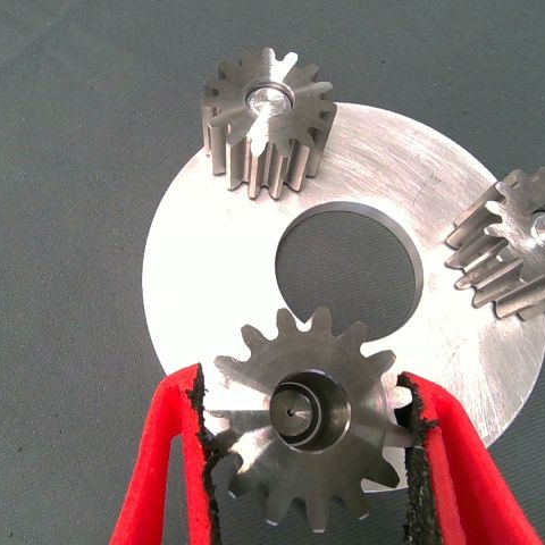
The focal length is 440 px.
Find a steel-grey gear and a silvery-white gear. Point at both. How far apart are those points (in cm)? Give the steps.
Steel-grey gear: pixel (304, 409), depth: about 9.1 cm
Silvery-white gear: pixel (535, 243), depth: about 12.6 cm
Difference in the image plane: about 7.9 cm
Depth difference = 12.6 - 9.1 = 3.5 cm
Straight-line distance = sqrt(difference in the image plane^2 + depth difference^2) = sqrt(7.9^2 + 3.5^2) = 8.6 cm
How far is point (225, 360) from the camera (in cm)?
8.8
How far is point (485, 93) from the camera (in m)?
0.183
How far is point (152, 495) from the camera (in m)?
0.069
